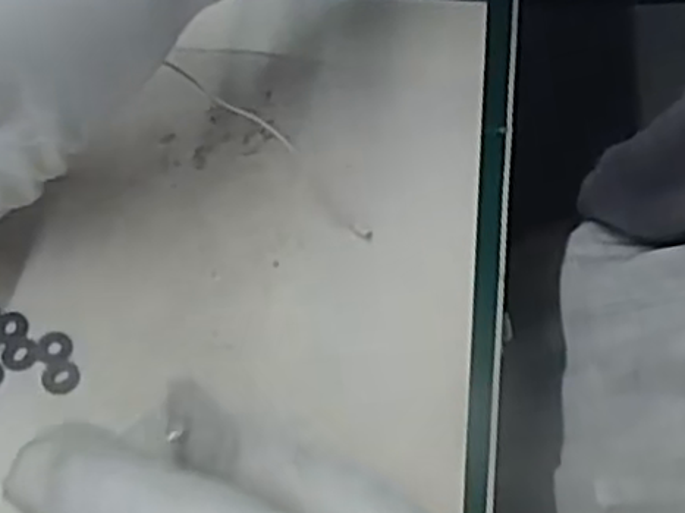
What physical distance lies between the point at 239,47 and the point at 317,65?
1.19 inches

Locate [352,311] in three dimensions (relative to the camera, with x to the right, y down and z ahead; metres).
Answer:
(0.003, 0.017, 0.293)

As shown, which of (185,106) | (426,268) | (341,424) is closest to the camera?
(341,424)

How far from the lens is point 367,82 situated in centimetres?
34.6

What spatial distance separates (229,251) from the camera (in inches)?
12.12

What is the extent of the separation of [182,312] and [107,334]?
23 millimetres

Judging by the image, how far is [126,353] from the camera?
0.287 metres

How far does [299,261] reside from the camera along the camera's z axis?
0.304m

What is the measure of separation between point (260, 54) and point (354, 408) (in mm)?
145

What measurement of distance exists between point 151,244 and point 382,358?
0.085m

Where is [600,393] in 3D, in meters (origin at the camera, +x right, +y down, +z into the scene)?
(0.103, 0.055, 0.388)

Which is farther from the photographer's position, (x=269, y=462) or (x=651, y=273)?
(x=651, y=273)

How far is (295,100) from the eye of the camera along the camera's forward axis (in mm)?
340

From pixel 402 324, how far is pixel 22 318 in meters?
0.116

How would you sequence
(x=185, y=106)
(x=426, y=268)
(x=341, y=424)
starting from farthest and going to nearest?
1. (x=185, y=106)
2. (x=426, y=268)
3. (x=341, y=424)

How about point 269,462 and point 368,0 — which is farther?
point 368,0

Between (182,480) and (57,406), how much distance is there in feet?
0.301

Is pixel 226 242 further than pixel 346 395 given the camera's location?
Yes

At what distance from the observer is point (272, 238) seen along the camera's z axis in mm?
309

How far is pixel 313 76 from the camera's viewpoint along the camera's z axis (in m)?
0.348

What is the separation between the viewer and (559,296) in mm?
439

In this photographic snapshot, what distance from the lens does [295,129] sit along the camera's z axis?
33.2 centimetres

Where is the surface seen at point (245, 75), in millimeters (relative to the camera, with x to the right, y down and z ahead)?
(-35, -65, 348)
